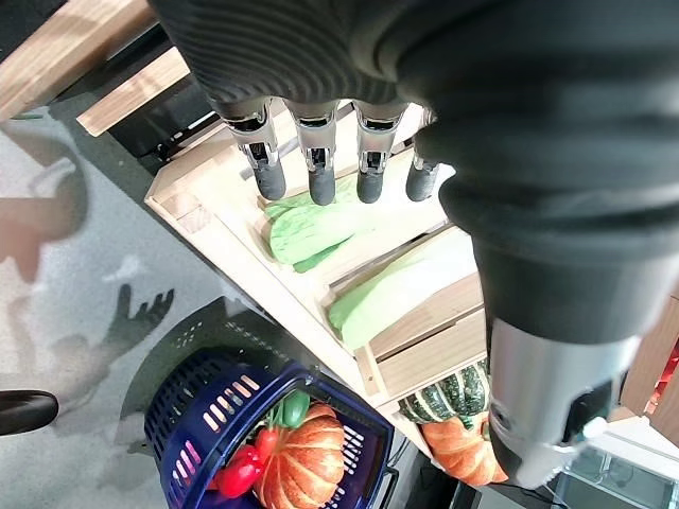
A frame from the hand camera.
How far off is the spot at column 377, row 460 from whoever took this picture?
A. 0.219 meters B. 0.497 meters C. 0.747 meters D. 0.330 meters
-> C
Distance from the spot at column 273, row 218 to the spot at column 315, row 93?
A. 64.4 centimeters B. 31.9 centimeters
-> B
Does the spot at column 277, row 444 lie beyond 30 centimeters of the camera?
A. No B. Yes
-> B
